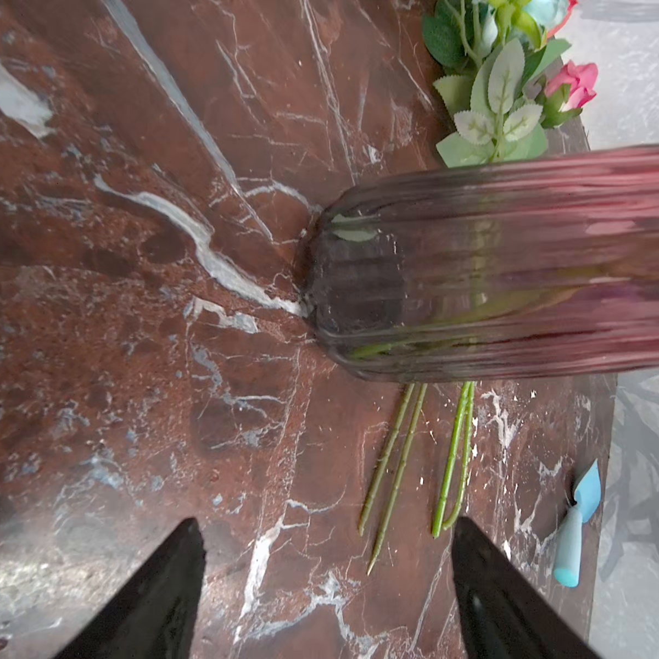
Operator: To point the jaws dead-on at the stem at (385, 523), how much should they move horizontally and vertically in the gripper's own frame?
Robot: In the tool frame, pointing the fingers straight at the stem at (385, 523) calls for a shift of 1.6 inches to the right and 5.1 inches down.
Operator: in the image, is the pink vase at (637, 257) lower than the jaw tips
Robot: No.
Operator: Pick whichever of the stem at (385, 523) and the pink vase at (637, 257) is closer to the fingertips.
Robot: It's the pink vase.
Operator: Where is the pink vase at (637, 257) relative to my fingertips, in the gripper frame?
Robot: Move 3.5 inches to the right, 2.3 inches up and 1.5 inches forward.
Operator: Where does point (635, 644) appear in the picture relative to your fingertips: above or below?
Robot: Point (635, 644) appears below the fingertips in the picture.
